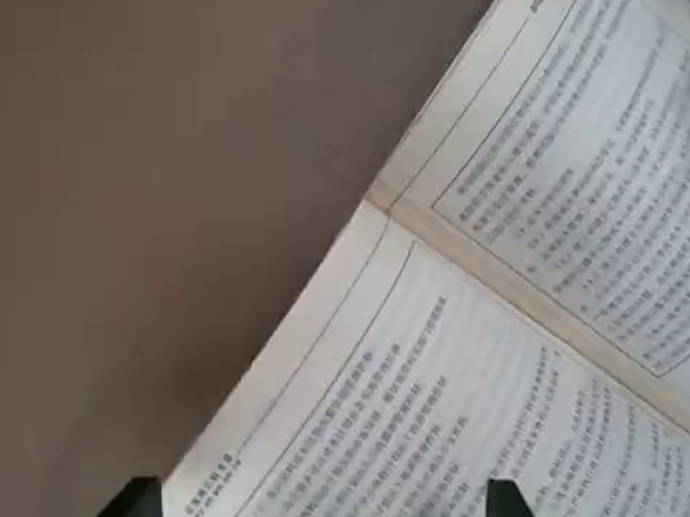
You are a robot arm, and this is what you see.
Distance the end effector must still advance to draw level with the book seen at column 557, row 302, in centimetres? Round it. Roughly 7 centimetres
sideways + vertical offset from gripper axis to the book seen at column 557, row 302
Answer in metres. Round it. 0.09 metres to the right, 0.05 metres up
